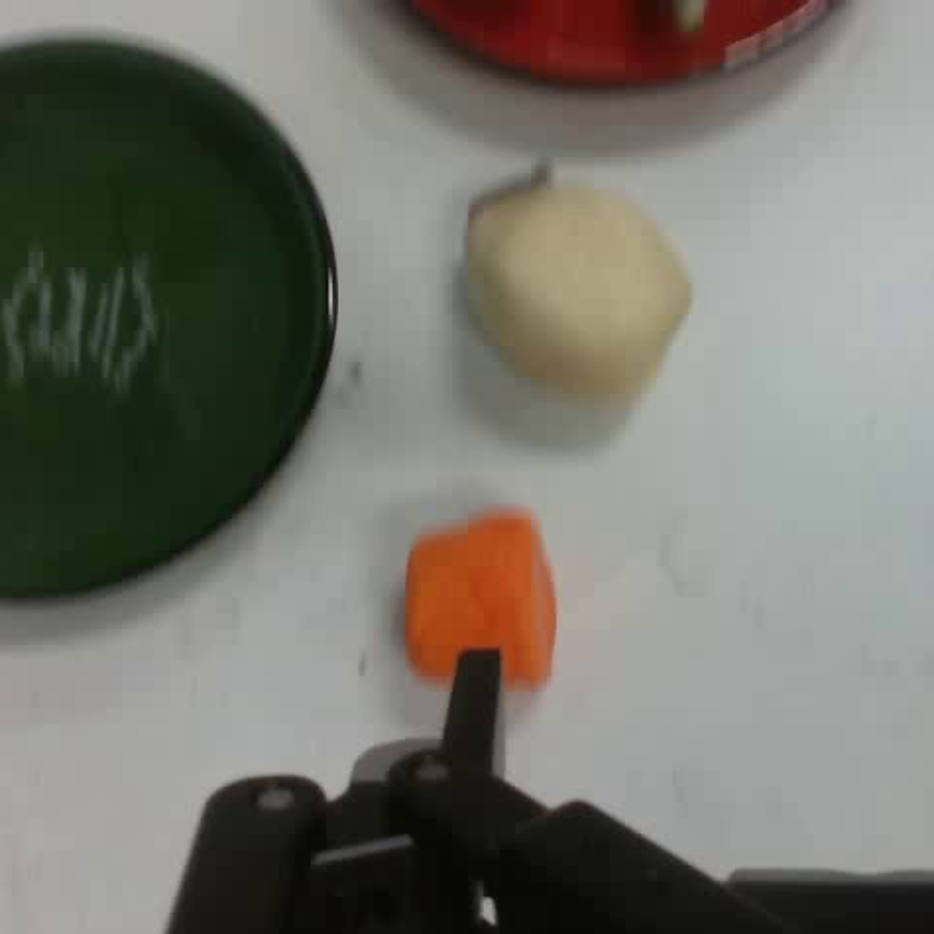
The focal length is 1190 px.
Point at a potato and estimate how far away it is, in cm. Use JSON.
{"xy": [579, 290], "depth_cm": 42.3}
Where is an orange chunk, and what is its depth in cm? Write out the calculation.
Position in the image: (484, 598)
Edges: (404, 600), (555, 600)
Span in the image = 555 - 404 = 151 px
True span ≈ 5.5 cm
Depth = focal length × true span / span in the image = 1190 × 5.5 / 151 = 43.3 cm
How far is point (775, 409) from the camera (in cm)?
47.7
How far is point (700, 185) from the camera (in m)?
0.49
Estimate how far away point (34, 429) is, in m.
0.46
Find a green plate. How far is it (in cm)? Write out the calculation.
Position in the image: (50, 472)
Edges: (135, 46), (135, 575)
Span in the image = 575 - 46 = 529 px
True span ≈ 20.6 cm
Depth = focal length × true span / span in the image = 1190 × 20.6 / 529 = 46.3 cm
